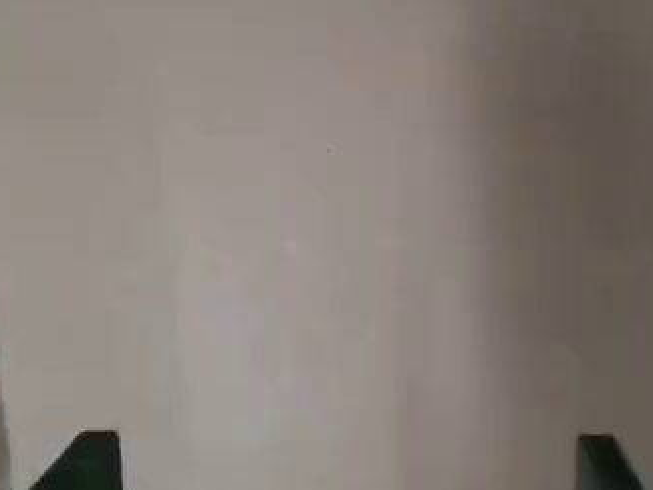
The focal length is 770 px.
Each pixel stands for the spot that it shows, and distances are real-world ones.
How much distance lies between pixel (x=348, y=453) and pixel (x=425, y=106), point to point? No need to be exact. -> 28 cm.
How much distance lies between pixel (x=447, y=241) and pixel (x=253, y=153), point to point? No need to be exact. -> 16 cm.
How much distance lies between pixel (x=614, y=14) and pixel (x=646, y=88), point to point? No need to be exact. -> 6 cm.
Pixel (x=614, y=14) is less than 40 cm from camera, true? -> No.
From where this photo was taken, how far away is pixel (x=447, y=241)? No need to be exact. -> 59 cm.
depth from camera for pixel (x=348, y=453)
No need to be exact. -> 62 cm.
Looking at this photo, what's the depth of pixel (x=646, y=88)? No need to be exact. -> 56 cm.
